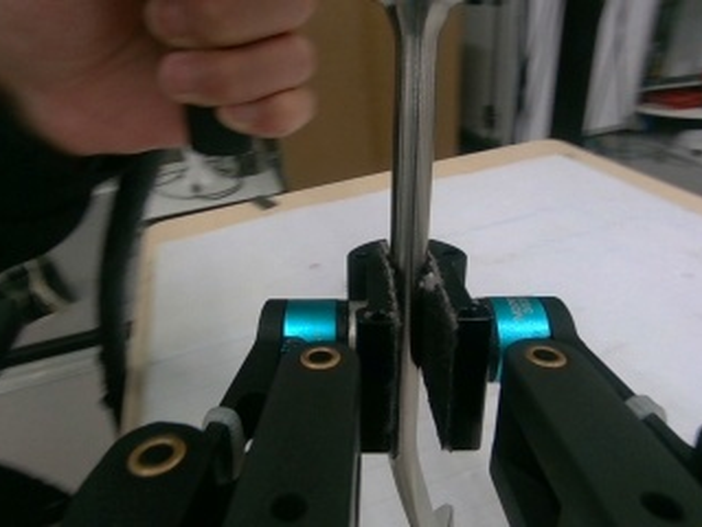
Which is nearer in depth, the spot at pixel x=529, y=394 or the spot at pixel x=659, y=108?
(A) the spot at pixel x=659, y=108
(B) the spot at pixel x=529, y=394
(B)
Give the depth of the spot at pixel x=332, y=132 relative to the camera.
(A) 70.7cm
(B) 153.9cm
(B)
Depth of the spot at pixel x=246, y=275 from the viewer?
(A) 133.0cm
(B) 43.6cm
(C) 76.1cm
(B)
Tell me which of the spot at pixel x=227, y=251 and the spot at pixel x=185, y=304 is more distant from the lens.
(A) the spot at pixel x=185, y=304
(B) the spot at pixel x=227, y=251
(B)
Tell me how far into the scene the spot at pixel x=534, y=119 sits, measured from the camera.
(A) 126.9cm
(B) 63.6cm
(A)
